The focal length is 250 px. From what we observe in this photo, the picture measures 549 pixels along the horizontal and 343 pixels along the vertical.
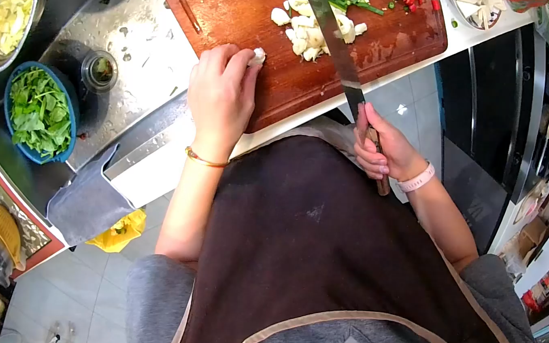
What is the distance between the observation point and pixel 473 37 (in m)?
0.337

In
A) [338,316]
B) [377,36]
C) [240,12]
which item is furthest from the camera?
[377,36]

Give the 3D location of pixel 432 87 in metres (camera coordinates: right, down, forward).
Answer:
(0.940, -0.489, 1.205)

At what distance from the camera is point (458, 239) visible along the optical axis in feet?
0.933

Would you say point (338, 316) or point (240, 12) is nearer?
point (338, 316)

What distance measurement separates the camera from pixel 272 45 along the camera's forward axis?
0.987 feet

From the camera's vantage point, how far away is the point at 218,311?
195 mm

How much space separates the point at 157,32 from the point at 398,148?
0.521 meters

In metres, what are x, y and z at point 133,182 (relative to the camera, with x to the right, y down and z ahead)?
(-0.264, 0.022, 0.416)

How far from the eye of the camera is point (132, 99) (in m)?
0.520

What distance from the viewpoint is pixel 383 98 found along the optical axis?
133.8cm

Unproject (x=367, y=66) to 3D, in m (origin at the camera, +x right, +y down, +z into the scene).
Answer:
(0.141, -0.158, 0.335)

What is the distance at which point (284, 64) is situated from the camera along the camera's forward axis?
0.319m

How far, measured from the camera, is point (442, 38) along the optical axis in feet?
1.033

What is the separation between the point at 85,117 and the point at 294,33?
1.910 ft

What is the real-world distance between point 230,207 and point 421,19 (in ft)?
1.356

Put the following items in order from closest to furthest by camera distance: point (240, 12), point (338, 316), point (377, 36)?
point (338, 316), point (240, 12), point (377, 36)

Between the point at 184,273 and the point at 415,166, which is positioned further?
the point at 415,166

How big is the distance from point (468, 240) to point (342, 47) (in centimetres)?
34.8

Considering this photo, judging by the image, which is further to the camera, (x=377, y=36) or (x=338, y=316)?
(x=377, y=36)

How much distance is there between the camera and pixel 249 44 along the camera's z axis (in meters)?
0.296

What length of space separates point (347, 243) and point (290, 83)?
0.743ft

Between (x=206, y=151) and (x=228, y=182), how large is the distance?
3.20 inches
